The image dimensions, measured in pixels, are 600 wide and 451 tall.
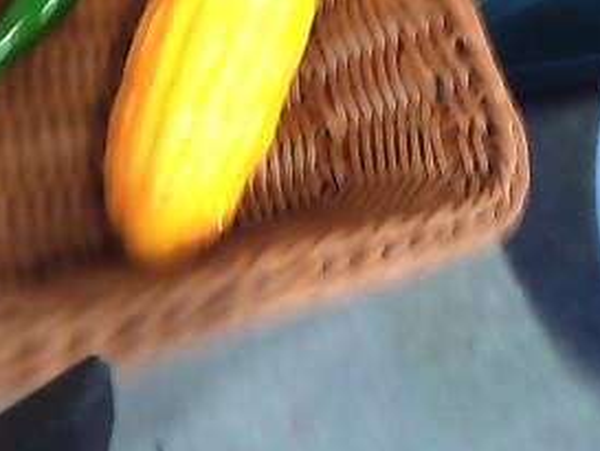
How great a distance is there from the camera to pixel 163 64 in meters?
0.280

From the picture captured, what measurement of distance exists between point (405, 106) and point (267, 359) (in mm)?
92

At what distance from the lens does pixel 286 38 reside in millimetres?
294

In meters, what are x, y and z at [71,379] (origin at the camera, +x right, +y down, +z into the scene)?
(-0.025, 0.017, 0.117)

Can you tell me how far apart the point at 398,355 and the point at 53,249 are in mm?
119

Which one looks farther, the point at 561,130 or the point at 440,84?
the point at 561,130

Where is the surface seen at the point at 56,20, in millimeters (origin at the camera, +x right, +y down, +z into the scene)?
(-71, -60, 297)

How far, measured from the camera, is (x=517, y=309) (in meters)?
0.365

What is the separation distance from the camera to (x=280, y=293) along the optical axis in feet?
0.837

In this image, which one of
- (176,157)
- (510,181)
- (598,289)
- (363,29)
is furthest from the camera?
(598,289)

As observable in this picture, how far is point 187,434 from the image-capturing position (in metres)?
0.301

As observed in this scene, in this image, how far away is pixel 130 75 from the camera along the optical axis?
11.28 inches

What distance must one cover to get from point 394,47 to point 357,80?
18 millimetres

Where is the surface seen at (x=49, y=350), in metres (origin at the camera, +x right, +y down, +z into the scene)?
(-0.054, 0.027, 0.226)

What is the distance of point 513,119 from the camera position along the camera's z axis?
1.008 feet

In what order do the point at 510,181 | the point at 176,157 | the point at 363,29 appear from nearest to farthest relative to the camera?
1. the point at 176,157
2. the point at 510,181
3. the point at 363,29

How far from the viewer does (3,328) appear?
8.86 inches

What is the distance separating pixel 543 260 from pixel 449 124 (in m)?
0.091

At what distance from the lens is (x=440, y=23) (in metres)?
0.315

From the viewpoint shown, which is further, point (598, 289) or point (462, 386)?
point (598, 289)

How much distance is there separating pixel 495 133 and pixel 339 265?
0.251 feet

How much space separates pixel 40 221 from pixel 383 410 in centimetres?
12.4

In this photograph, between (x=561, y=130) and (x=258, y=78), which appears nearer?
(x=258, y=78)
